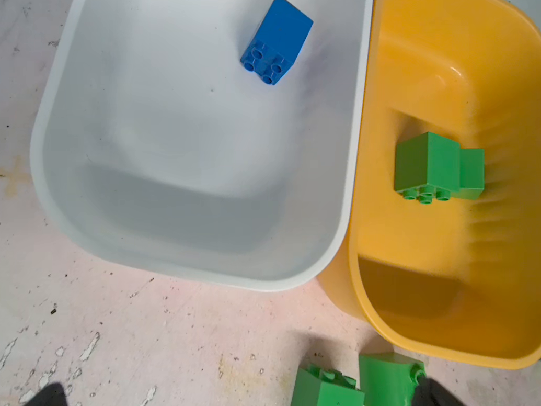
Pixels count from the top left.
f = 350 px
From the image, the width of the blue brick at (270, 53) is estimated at 3.1 cm.
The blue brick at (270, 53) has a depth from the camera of 23.8 cm.
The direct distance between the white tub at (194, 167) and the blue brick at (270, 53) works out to 8.9 cm.
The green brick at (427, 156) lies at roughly 25.5 cm from the camera.
